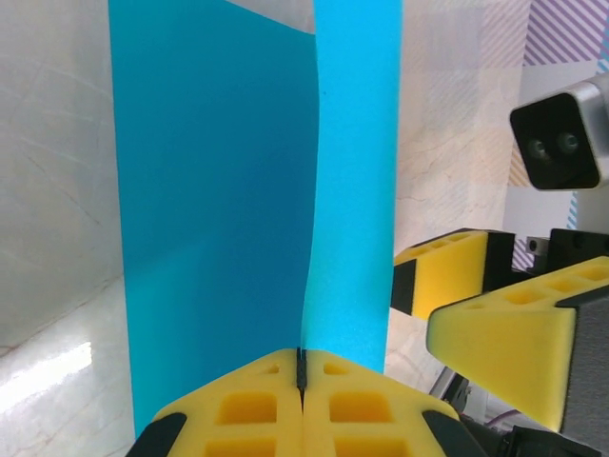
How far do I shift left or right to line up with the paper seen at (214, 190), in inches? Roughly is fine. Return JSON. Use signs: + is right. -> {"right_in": -1}
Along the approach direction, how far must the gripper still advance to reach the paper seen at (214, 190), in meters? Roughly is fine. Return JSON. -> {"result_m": 0.05}
